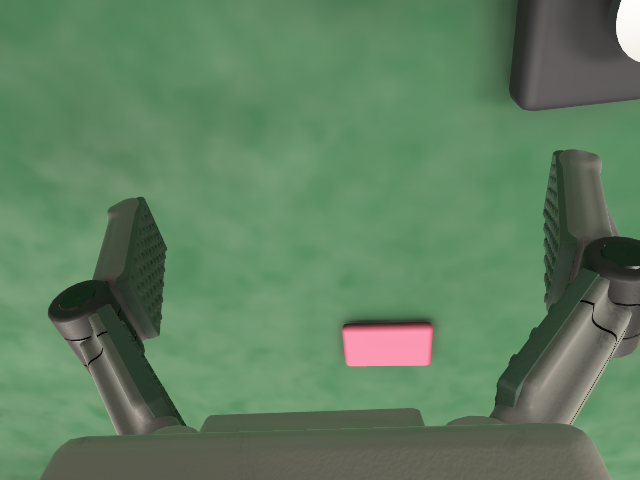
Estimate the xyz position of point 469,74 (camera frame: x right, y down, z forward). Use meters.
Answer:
(0.101, -0.112, 0.297)

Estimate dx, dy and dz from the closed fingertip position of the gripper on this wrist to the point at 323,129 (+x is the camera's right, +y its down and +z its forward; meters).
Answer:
(-0.005, -0.069, 0.169)

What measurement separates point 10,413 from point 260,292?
0.43 metres

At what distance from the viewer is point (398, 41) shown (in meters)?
0.29

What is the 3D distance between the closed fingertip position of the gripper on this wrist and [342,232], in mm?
223

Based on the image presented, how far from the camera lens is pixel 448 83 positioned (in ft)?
0.99

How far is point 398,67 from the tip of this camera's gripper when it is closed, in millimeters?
180

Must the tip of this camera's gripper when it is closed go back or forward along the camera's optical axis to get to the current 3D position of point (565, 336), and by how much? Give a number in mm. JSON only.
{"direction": "back", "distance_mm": 74}

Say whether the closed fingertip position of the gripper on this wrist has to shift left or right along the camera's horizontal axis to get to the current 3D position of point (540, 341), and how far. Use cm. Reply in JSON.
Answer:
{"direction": "right", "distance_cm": 3.5}

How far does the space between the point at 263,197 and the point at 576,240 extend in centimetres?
28.4

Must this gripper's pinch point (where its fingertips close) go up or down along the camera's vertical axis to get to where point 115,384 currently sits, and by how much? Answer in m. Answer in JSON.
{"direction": "down", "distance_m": 0.045}

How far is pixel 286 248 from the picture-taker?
1.296 ft

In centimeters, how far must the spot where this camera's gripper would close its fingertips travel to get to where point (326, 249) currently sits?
23.6

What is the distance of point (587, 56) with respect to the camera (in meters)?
0.25

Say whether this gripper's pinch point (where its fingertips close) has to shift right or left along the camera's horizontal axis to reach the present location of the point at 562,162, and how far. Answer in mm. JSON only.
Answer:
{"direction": "right", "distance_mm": 66}

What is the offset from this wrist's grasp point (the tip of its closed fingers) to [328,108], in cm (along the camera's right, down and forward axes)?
(-0.1, -8.2, 16.0)

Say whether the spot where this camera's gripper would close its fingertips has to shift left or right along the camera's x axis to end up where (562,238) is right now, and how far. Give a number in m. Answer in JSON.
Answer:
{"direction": "right", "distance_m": 0.051}

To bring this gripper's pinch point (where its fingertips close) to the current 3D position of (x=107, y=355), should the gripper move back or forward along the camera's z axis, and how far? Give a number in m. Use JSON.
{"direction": "back", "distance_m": 0.059}

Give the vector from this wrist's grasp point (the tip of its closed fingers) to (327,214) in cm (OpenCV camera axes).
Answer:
(-0.1, -0.8, 21.3)

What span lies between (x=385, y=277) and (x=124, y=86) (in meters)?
0.26
